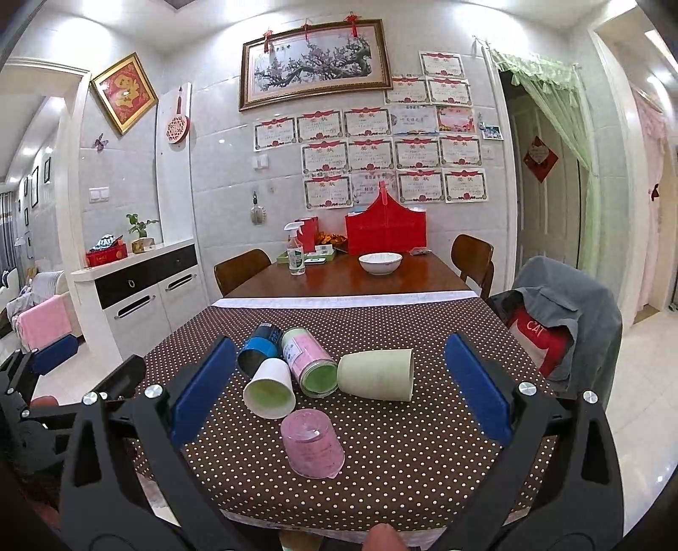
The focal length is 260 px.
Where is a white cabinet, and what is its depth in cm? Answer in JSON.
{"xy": [143, 288], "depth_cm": 114.8}
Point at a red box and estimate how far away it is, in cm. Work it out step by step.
Position in the image: (385, 232)
Edge pixels: (345, 220), (425, 215)
Size in pixels = √((425 - 345)² + (220 - 215)²) = 80 px
Actual size ≈ 41.9 cm
Distance from the camera = focal length · actual size / size in pixels = 260 · 41.9 / 80 = 136.2 cm
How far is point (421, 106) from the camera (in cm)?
130.8
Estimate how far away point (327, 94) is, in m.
1.35
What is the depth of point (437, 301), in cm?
68.0
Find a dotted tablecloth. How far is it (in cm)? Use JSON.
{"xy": [403, 445], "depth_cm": 26.2}
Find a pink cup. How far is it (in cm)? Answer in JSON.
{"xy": [312, 443], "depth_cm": 21.5}
